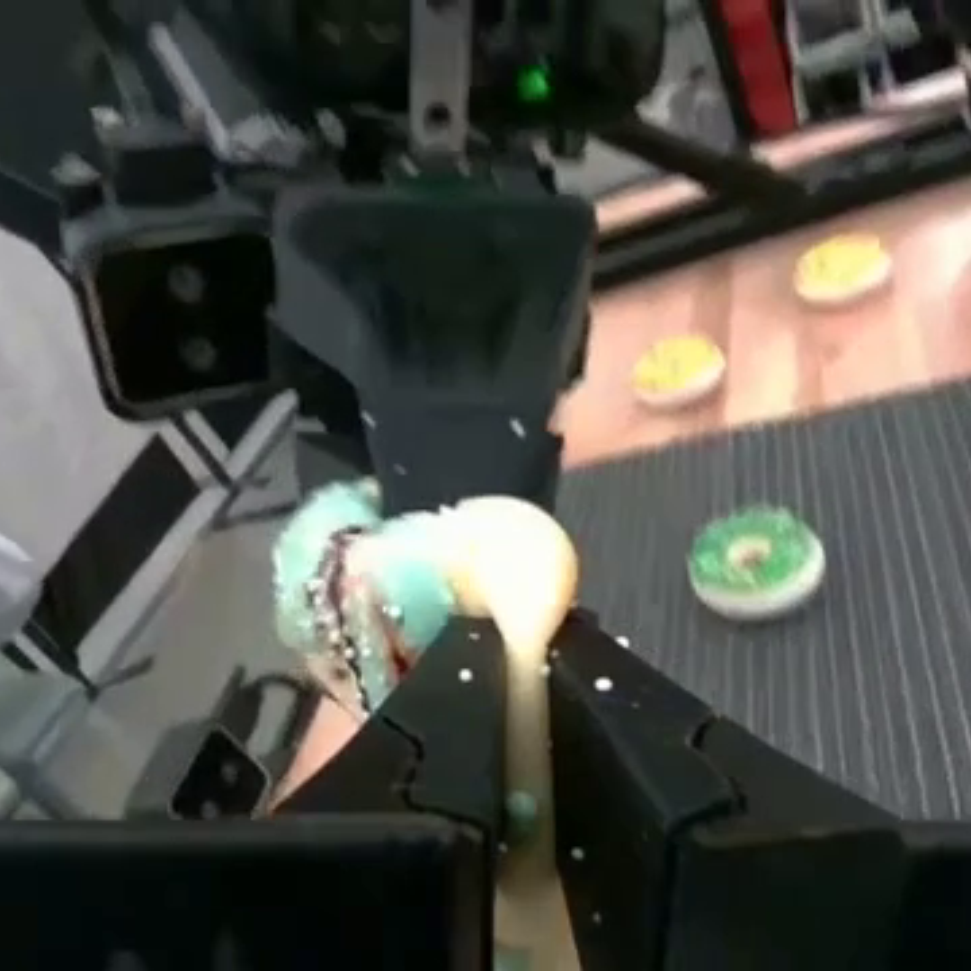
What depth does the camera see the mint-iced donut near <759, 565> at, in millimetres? around 327 millimetres
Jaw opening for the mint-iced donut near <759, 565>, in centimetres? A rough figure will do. around 5 centimetres
